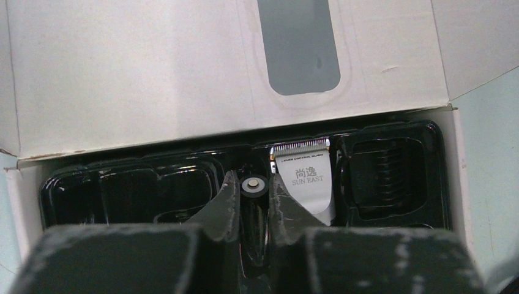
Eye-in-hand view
Q1. Relative to the photo, should the box lid near 141,73 be pushed down or up so it arrives at the clipper near 300,158?
A1. down

Q2. is the box lid near 141,73 left or right of the clipper near 300,158 in this picture?
A2. left

